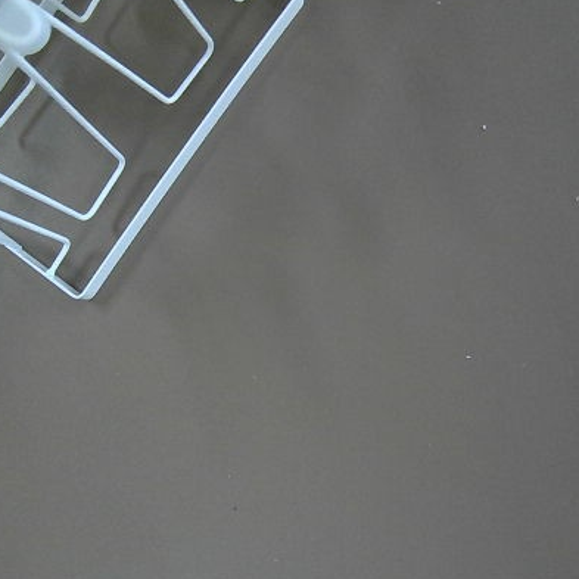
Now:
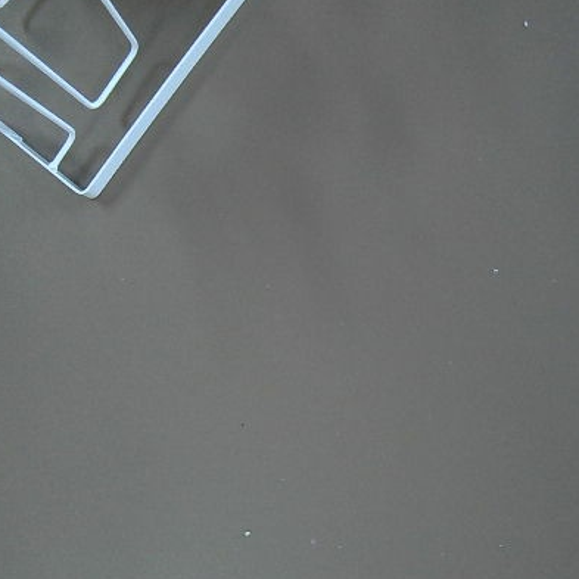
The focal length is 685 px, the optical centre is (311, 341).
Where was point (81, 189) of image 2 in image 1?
[77, 293]
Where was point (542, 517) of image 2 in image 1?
out of view
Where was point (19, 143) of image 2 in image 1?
[19, 253]
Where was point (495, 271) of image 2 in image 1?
[467, 358]
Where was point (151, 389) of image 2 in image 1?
[147, 479]
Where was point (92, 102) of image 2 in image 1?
[83, 215]
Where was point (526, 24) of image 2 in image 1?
[484, 127]
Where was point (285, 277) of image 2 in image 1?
[270, 369]
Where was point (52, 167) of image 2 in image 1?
[49, 274]
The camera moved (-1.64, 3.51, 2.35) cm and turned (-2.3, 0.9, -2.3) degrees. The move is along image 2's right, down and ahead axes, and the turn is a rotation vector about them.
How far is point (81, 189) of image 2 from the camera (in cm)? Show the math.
Same point in image 1: (77, 293)
Lens distortion: small
With the camera's turn undone = (77, 293) rotated by (2.3, -0.9, 2.3) degrees = (67, 255)
Disparity in y = 255 - 189 = 66 px
Pixels from centre = 255 - 341 = -86 px
Depth = (focal length * move down - pixels from centre * move ahead) / disparity = (685 * 3.51 - (-86) * 2.35) / 66 = (2404.35 - (-202.1)) / 66 = 2606.45 / 66 = 39.5 cm
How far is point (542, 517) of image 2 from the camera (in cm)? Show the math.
Same point in image 1: out of view, so can't triangulate
Estimated depth ~ 37.1 cm
